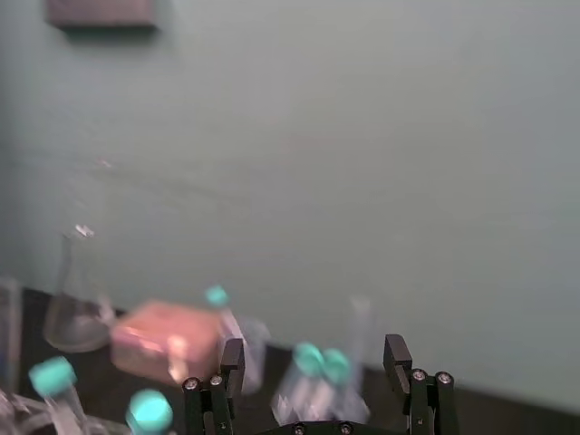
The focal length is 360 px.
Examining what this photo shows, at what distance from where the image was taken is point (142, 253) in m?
0.757

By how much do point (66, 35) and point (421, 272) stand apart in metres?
0.813

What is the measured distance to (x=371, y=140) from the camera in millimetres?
564

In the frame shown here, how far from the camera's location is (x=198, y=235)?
27.74 inches

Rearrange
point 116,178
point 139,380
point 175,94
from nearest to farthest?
point 139,380, point 175,94, point 116,178

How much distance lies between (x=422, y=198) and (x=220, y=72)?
40.5 cm

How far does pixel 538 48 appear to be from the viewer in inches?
18.67

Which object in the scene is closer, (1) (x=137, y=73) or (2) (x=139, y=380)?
(2) (x=139, y=380)

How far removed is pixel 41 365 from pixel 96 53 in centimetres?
57.1

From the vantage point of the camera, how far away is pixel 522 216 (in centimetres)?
52.0

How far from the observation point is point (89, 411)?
0.420 m

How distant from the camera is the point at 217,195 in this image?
67.4 cm

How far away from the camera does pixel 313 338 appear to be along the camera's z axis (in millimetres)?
668

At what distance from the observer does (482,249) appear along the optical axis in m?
0.546

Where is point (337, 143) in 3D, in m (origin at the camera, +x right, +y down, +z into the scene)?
(0.072, -0.130, 0.582)

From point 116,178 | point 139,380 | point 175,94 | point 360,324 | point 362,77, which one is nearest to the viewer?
point 139,380

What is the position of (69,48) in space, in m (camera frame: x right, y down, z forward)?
(-0.453, -0.353, 0.713)

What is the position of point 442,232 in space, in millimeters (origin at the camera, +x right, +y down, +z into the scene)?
(234, 14, 559)

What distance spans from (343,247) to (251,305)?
8.66 inches

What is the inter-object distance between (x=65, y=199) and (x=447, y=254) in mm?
800

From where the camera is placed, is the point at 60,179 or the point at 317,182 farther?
the point at 60,179

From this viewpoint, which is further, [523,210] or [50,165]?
[50,165]

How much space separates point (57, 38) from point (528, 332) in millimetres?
1018
